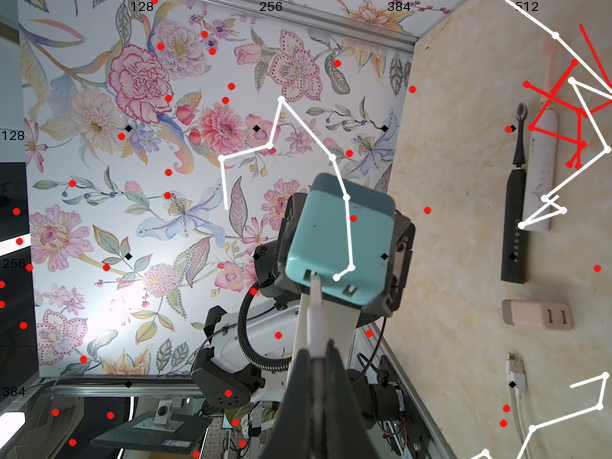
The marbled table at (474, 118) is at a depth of 40.8 cm.
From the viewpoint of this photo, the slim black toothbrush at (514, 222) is 30.8 cm away.
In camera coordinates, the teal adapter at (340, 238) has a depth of 9.8 cm.
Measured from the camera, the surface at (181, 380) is 85.0 cm away.
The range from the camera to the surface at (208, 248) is 77.3 cm.
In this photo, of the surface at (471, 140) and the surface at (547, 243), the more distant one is the surface at (471, 140).
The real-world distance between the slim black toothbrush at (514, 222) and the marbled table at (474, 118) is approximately 19.3 cm.
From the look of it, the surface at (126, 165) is 69.4 cm from the camera.
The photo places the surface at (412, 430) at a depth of 49.9 cm.
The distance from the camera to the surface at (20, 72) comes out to 62.5 cm.
